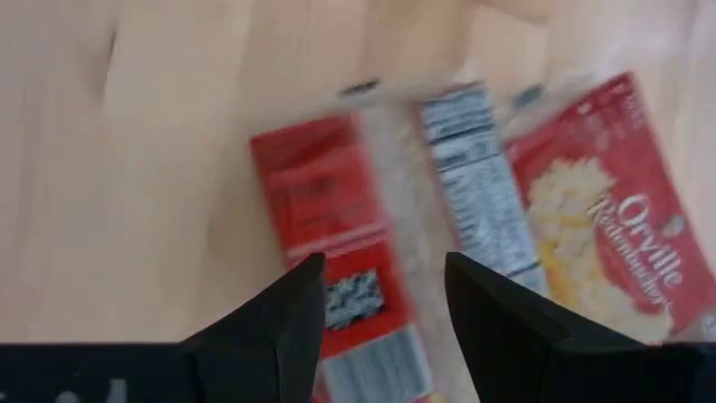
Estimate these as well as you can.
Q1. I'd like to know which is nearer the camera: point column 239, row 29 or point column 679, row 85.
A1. point column 239, row 29

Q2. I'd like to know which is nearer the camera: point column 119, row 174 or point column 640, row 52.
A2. point column 119, row 174

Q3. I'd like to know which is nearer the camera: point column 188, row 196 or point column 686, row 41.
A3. point column 188, row 196

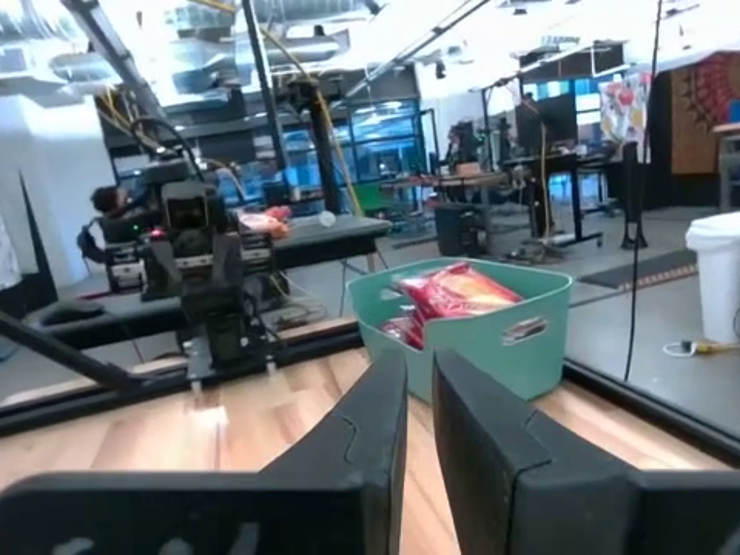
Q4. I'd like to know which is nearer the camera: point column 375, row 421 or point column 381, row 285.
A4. point column 375, row 421

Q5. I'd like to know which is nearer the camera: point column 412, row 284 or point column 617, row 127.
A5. point column 412, row 284

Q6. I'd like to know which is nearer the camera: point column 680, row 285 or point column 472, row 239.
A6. point column 680, row 285

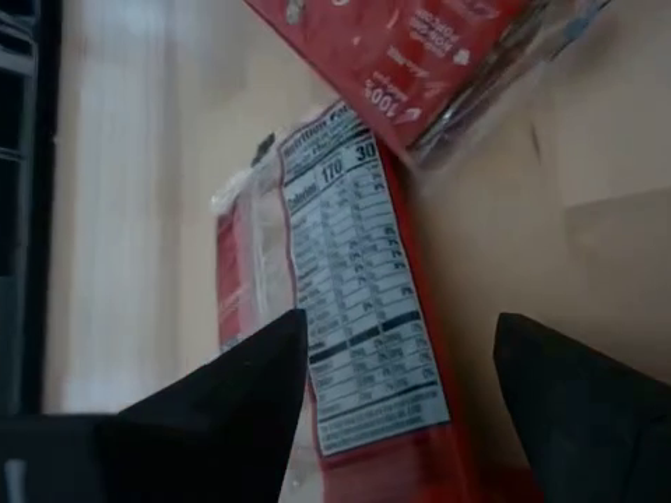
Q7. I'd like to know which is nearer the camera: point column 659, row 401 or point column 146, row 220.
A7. point column 659, row 401

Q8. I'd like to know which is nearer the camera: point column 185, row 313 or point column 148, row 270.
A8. point column 185, row 313

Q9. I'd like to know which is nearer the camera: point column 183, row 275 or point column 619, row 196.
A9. point column 619, row 196

